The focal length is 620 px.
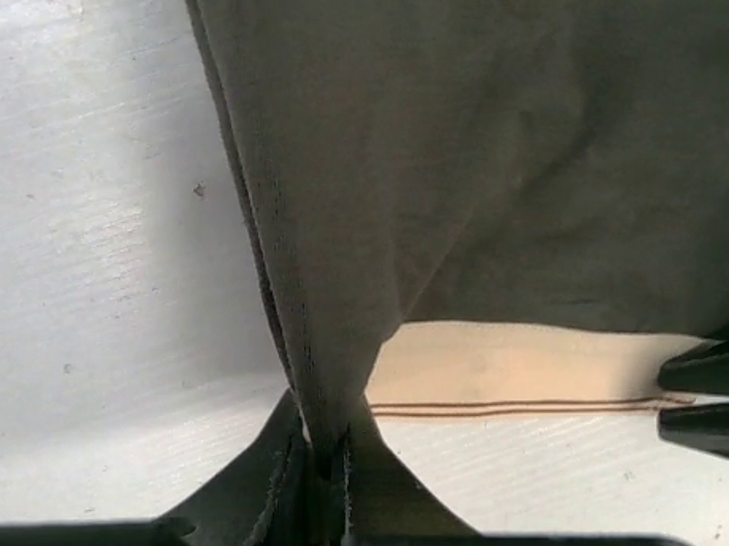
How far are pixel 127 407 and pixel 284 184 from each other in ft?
0.24

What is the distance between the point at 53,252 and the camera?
0.437ft

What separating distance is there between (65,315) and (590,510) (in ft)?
0.58

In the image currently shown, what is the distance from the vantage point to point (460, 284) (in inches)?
5.93

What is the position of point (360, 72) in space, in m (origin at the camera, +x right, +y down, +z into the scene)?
(-0.001, -0.039, 0.120)

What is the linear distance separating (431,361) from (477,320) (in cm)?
1.7

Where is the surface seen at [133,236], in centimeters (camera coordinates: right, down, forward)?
(-5.0, -0.8, 13.5)

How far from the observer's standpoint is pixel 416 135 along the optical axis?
0.13 meters

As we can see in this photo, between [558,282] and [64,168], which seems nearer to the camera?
[64,168]

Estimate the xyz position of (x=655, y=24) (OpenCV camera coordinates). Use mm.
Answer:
(61, -52, 131)

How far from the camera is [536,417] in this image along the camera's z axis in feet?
0.60

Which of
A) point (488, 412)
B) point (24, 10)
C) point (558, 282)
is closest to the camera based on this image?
point (24, 10)

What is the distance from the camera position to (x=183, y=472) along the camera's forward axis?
0.550 ft

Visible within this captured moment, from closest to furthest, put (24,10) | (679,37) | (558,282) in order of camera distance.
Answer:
(24,10) → (679,37) → (558,282)

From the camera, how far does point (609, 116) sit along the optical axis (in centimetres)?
13.8

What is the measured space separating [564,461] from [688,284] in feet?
0.23

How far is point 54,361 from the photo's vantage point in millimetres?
145

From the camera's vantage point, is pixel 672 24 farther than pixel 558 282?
No

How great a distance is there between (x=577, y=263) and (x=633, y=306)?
2.4 cm

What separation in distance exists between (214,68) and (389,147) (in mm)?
37

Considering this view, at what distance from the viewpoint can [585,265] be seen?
154 millimetres

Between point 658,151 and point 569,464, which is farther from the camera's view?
point 569,464

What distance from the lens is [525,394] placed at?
0.17 meters
